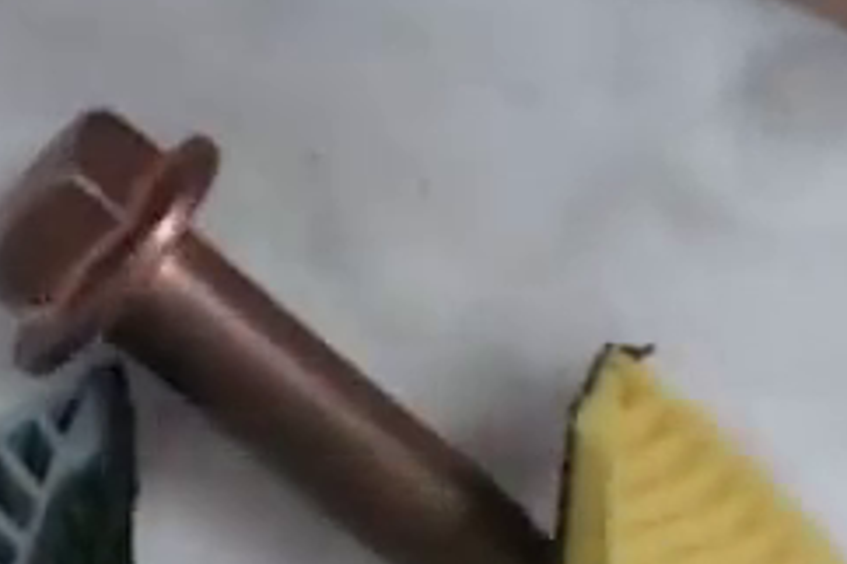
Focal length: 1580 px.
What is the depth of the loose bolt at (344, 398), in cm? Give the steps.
Real size ≈ 5.1 cm
Endpoints: (9, 186), (529, 515)
Size in the image = √((529 − 9)² + (515 − 186)²) = 615 px
Distance = focal length × real size ÷ size in the image = 1580 × 5.1 ÷ 615 = 13.1 cm
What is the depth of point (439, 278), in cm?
14.4
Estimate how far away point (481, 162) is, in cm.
14.6
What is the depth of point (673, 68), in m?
0.152
